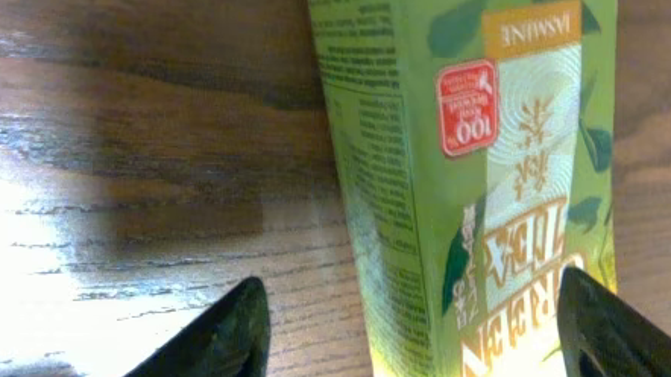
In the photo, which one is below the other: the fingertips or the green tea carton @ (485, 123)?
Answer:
The fingertips.
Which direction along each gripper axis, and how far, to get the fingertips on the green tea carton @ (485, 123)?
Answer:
Right 1.4 cm, then up 3.7 cm, then forward 0.7 cm.
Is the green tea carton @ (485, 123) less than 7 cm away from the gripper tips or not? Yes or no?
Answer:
Yes.
